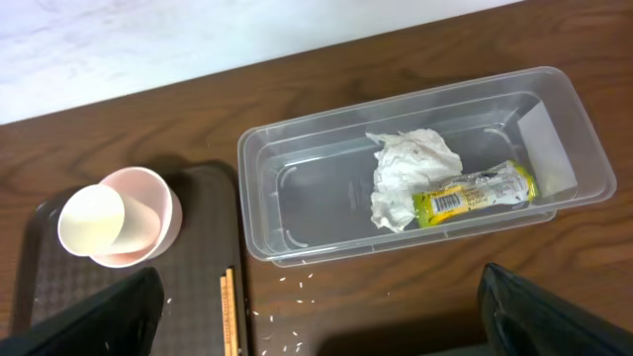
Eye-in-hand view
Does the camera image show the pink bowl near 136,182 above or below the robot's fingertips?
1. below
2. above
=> 2
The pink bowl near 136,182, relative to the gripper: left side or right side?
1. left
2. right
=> 1
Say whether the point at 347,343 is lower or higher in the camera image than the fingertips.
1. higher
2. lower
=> 2
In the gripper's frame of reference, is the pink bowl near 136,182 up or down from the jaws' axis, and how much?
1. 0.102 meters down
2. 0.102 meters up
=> 1
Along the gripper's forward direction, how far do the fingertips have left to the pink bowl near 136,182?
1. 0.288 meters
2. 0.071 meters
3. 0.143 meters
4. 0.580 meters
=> 1
